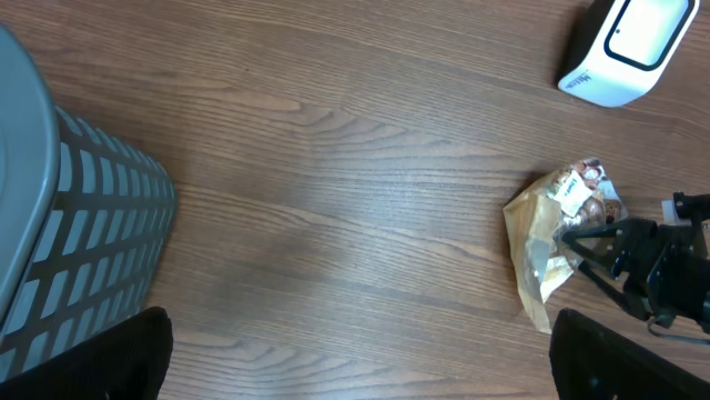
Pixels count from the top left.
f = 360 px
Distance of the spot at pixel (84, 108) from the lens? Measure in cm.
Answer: About 40.2 centimeters from the camera.
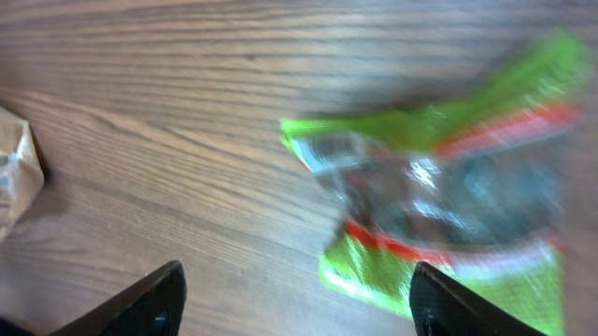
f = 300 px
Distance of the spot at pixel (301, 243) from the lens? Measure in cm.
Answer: About 22.7 centimeters from the camera.
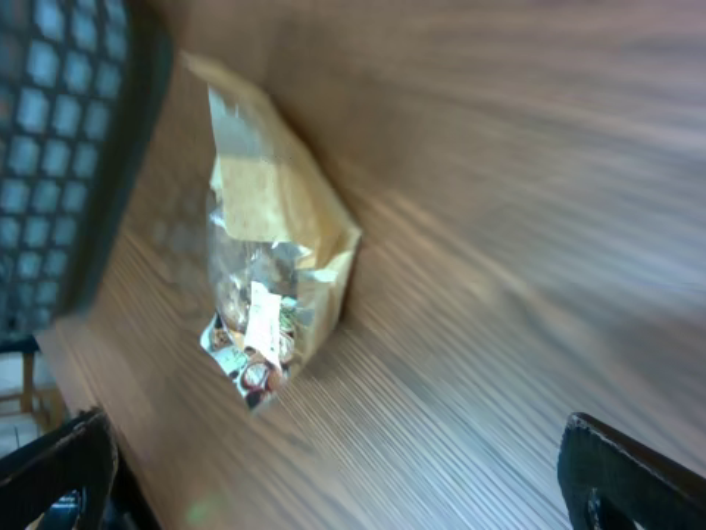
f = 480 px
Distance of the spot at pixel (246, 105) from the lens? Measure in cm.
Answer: About 24.4 centimeters from the camera.
